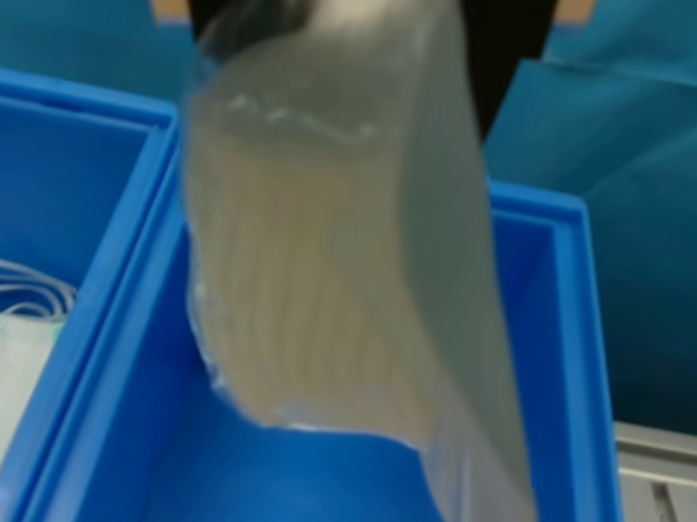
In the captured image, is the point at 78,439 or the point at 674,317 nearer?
the point at 78,439

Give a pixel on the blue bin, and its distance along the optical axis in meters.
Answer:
(545, 340), 0.283 meters

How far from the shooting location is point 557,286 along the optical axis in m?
0.281

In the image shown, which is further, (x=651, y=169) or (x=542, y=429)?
(x=651, y=169)

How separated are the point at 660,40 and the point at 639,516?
241mm

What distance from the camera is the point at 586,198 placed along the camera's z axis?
49.3cm

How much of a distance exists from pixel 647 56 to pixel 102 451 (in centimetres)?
34.6

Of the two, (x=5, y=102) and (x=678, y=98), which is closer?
(x=5, y=102)

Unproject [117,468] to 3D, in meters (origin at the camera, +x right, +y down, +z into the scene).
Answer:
(-0.068, 0.061, 0.235)

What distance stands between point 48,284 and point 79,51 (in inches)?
5.83

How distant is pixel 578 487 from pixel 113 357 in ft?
0.457

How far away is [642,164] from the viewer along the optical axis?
1.557 ft

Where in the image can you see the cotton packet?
[331,237]

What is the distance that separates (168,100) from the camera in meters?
0.455

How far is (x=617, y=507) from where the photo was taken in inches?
8.91

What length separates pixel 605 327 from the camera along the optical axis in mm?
569

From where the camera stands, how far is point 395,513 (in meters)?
0.336

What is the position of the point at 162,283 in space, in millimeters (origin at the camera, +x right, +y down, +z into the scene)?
(-59, 7, 252)

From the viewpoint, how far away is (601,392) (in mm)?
249
